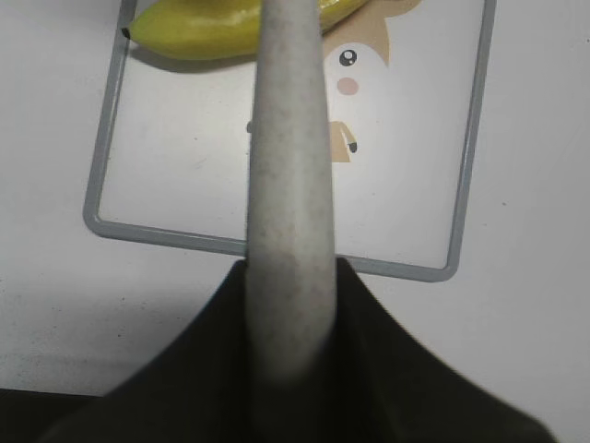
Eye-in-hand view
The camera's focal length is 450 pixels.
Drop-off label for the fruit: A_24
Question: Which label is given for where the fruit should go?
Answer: The fruit should go to A_24.

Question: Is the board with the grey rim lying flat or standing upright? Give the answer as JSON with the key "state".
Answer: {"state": "lying flat"}

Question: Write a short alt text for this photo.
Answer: A yellow banana lies on a white board with a grey rim and a cartoon animal print, seen past a blurry gripper.

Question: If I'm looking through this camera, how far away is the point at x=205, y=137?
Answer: 262 millimeters

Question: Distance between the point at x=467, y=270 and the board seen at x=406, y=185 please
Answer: 70 millimeters

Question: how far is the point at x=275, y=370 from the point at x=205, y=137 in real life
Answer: 192 millimeters

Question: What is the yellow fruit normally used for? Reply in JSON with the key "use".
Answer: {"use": "eating"}

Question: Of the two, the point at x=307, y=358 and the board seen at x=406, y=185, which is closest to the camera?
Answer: the point at x=307, y=358

